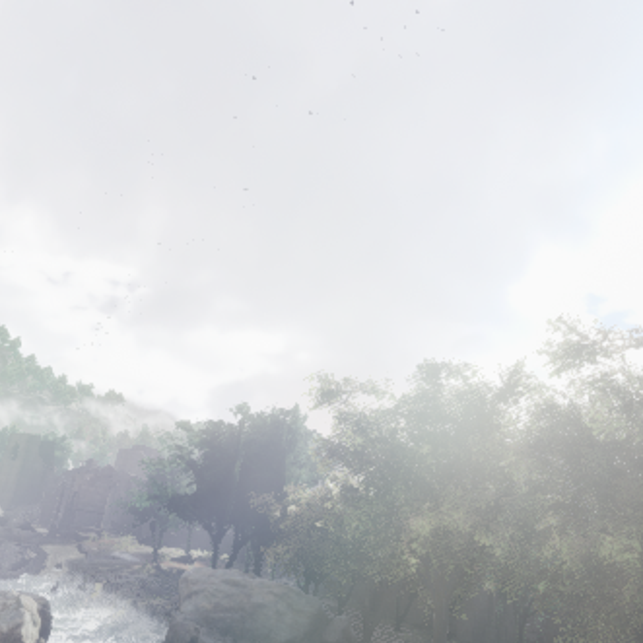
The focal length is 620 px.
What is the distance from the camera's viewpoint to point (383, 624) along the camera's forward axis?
3999 cm

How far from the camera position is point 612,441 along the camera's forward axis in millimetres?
17664

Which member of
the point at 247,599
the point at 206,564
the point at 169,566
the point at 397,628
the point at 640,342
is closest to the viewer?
the point at 640,342

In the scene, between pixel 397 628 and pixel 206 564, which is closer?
pixel 397 628

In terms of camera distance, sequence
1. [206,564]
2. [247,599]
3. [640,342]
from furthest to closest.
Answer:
[206,564] > [247,599] > [640,342]

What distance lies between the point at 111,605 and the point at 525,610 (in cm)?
2224

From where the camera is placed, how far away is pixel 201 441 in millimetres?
39756

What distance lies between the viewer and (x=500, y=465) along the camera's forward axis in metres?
19.3

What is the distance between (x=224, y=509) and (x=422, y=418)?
65.7ft

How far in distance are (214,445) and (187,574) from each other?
11.7 metres

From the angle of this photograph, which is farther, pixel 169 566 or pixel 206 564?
pixel 206 564

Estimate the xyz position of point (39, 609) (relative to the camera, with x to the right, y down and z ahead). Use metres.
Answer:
(-10.75, 10.98, 22.46)

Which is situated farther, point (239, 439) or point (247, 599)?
point (239, 439)

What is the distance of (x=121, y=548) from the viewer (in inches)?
2078

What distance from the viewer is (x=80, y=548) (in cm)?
5099

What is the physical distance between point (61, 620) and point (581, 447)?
27.7m

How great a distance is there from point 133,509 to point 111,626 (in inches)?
685

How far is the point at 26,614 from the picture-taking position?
1976cm

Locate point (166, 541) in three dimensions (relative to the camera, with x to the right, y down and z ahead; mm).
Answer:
(-17885, 25108, 68414)

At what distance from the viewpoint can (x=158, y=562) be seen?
49.4 metres

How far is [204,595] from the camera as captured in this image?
91.1ft

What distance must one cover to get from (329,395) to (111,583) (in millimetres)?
26329

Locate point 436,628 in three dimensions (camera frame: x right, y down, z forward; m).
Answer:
(3.80, 10.66, 21.61)
